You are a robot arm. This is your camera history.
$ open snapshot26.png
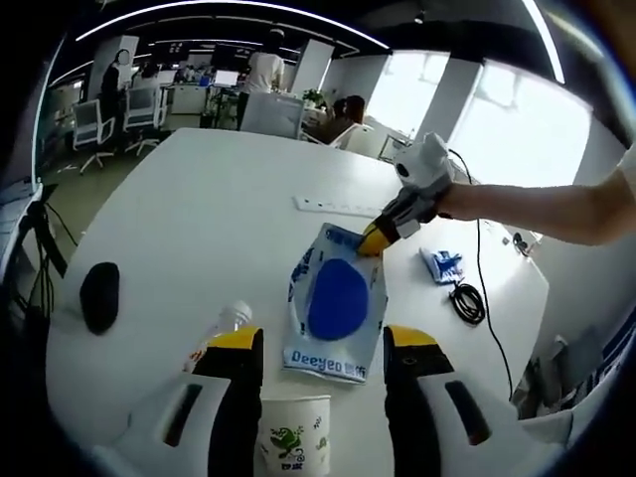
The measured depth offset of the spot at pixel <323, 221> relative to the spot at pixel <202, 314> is 24 cm.
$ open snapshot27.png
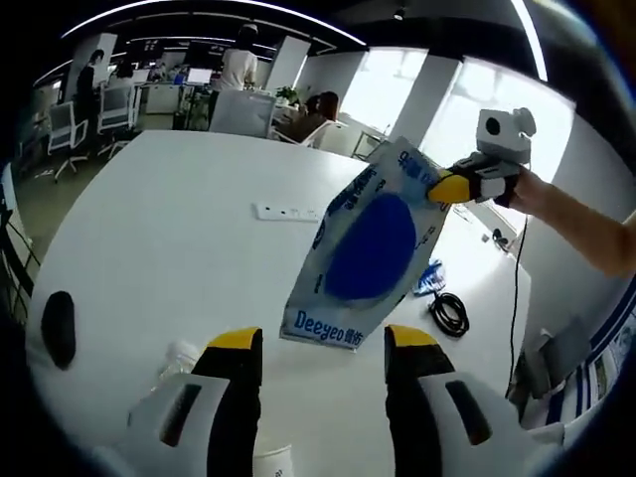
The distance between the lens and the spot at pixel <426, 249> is 22 cm.
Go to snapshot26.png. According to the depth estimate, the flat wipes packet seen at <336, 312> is 25 cm from the camera.
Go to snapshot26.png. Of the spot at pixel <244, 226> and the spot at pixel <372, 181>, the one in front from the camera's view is the spot at pixel <244, 226>.
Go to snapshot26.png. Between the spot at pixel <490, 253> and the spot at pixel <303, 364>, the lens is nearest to the spot at pixel <303, 364>.
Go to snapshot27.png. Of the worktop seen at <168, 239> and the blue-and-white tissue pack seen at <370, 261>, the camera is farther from the worktop.
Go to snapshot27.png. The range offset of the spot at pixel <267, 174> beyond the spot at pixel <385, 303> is 34 cm.
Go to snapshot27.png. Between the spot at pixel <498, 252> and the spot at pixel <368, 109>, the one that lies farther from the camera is the spot at pixel <368, 109>.
